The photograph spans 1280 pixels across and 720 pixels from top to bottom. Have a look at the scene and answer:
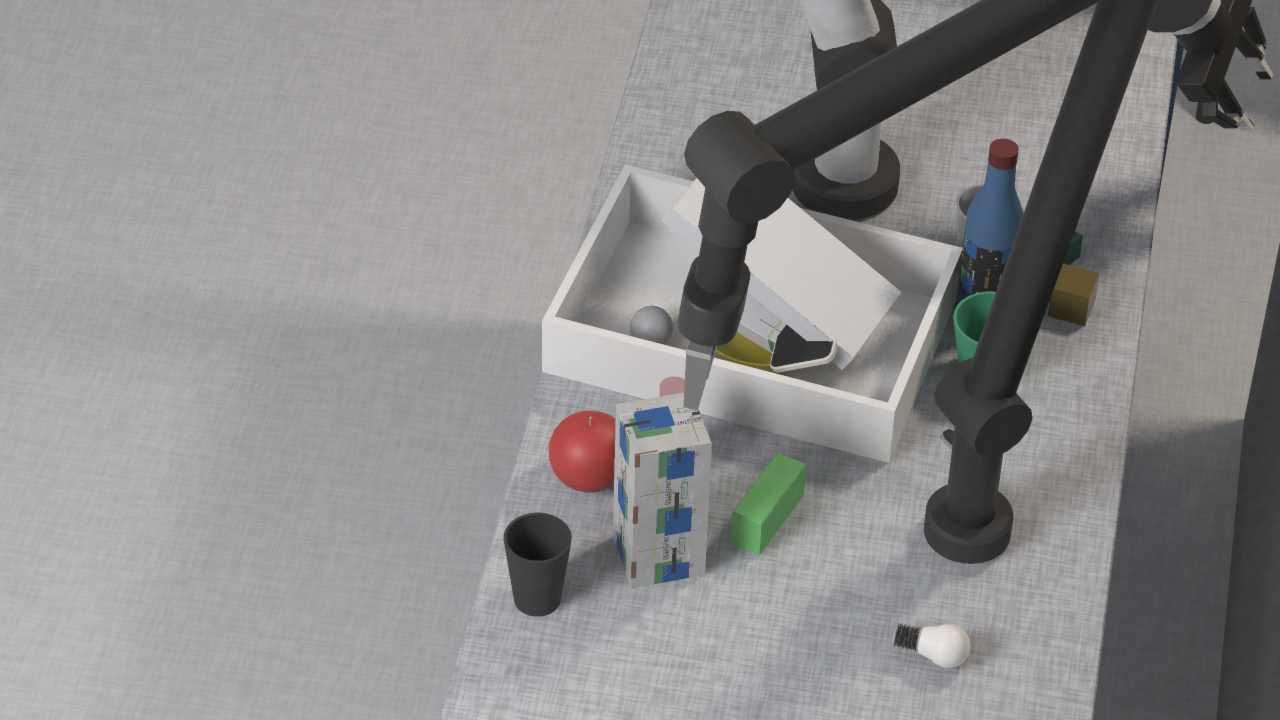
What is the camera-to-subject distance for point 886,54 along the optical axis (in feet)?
10.12

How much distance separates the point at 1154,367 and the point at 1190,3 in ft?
3.65

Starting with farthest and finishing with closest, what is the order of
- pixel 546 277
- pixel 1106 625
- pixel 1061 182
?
1. pixel 546 277
2. pixel 1106 625
3. pixel 1061 182

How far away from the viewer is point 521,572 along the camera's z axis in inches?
136.64

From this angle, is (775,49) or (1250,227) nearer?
(775,49)

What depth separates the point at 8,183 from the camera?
4955mm

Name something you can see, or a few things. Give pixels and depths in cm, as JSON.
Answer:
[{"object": "box", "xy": [803, 275], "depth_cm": 370.5}, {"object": "bottle", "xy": [991, 223], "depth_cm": 372.4}]

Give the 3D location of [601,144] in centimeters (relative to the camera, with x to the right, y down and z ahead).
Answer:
(-5.4, -30.3, 504.2)

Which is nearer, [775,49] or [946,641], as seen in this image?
[946,641]

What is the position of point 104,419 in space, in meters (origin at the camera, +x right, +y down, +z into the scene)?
(-0.692, 0.077, 4.636)

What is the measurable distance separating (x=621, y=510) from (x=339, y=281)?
4.526 feet

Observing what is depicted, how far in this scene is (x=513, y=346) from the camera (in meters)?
4.75

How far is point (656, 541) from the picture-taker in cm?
351.0

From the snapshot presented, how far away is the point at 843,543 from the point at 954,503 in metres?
0.12

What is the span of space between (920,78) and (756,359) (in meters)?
0.75

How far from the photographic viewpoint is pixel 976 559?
3575mm

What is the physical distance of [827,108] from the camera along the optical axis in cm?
305.2

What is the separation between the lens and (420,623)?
440.0 centimetres
